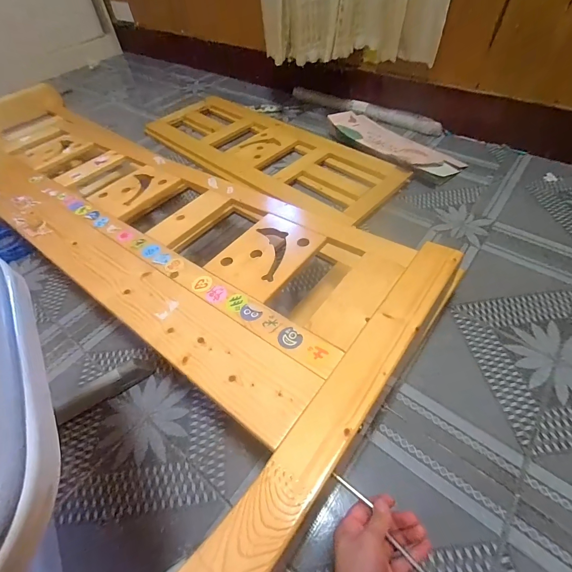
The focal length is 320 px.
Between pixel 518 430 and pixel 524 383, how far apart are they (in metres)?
0.097

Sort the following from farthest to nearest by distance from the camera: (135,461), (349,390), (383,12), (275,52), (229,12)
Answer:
(229,12) → (275,52) → (383,12) → (135,461) → (349,390)

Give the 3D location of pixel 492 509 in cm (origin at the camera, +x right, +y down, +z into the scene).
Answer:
(33.3, 36.2, 51.5)

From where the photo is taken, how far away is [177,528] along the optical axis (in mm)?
523

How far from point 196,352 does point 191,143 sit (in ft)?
3.331

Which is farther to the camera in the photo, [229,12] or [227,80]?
[227,80]

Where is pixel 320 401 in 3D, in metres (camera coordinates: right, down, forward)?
(0.047, 0.158, 0.435)

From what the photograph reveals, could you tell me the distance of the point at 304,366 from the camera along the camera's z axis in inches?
18.67

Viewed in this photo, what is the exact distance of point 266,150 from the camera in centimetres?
115.2

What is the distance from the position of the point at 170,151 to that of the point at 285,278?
3.181 ft

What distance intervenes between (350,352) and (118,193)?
758 millimetres

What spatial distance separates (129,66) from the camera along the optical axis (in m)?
1.783

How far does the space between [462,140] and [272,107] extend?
78.6 cm

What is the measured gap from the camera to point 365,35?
1.136m

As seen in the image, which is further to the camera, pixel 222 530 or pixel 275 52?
pixel 275 52

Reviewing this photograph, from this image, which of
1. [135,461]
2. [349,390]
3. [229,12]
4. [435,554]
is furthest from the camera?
[229,12]

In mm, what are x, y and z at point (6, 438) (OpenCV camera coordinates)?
(-197, 107, 225)

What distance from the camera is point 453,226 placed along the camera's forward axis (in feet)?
2.992

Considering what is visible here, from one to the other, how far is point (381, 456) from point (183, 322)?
1.398 ft

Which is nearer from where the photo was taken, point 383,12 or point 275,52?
point 383,12

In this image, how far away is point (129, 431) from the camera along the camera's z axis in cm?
62.4

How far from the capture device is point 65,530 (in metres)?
0.520

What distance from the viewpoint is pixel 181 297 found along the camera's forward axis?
588 mm
